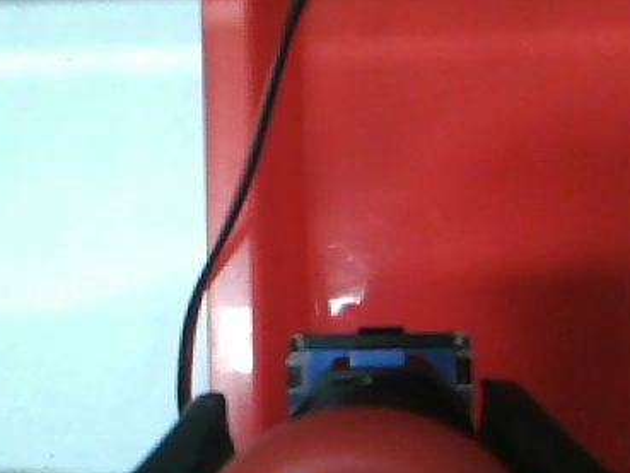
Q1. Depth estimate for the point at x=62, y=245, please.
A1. Roughly 25.6 cm.

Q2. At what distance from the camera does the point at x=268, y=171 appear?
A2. 22.7 cm, roughly.

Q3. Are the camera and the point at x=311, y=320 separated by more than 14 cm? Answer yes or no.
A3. yes

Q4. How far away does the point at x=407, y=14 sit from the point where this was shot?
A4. It's 24.8 cm away.

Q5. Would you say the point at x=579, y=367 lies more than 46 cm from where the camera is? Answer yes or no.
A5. no

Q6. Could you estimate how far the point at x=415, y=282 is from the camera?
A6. Maybe 24.3 cm.

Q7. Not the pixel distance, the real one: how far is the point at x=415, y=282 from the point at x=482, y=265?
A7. They're about 2.0 cm apart.

